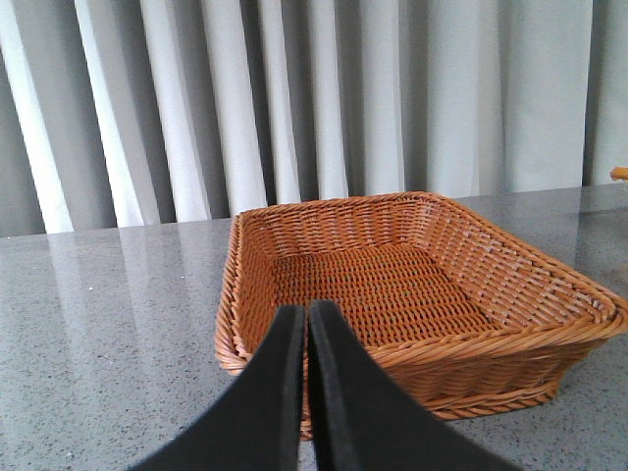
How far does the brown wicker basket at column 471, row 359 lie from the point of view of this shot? 251 mm
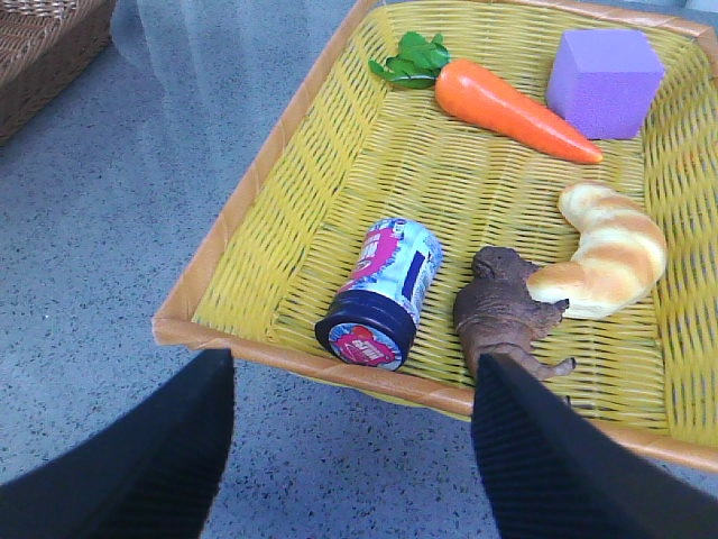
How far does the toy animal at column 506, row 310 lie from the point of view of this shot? 299 mm
